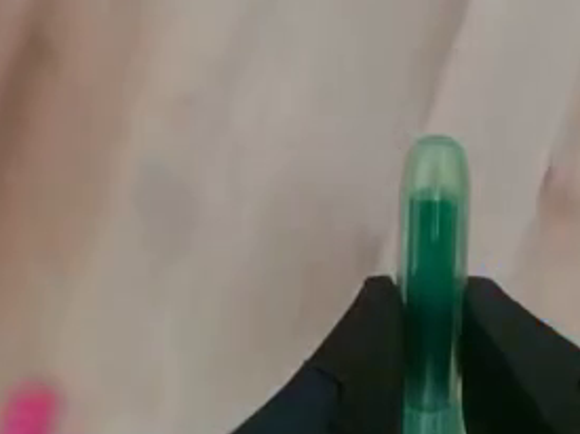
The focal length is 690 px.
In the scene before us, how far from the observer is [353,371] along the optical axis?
7.4cm

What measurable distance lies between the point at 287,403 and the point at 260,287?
0.168 metres

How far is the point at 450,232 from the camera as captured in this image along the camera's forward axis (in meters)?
0.095

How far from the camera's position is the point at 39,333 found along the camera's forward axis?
23.6cm

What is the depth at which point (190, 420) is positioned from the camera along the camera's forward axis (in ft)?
0.772

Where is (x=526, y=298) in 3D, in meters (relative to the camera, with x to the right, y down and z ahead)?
(0.084, 0.029, 0.235)

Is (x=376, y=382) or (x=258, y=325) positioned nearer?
(x=376, y=382)

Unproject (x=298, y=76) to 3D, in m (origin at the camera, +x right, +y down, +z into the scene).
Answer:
(0.003, -0.049, 0.237)

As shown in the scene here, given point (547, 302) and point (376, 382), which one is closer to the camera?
point (376, 382)

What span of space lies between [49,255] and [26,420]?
0.177 ft

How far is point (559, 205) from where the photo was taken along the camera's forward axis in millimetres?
235

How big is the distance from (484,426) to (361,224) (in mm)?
154

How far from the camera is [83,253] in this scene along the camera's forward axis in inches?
9.32

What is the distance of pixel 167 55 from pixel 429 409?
17.5 cm

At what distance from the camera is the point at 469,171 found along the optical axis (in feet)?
0.773

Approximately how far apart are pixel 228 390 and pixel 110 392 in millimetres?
39

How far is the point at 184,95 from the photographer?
23.7 centimetres

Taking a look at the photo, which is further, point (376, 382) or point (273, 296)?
point (273, 296)

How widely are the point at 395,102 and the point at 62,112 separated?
0.113 metres

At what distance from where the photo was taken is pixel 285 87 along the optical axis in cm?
23.7

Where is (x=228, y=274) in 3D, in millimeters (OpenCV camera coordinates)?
(-20, 19, 236)
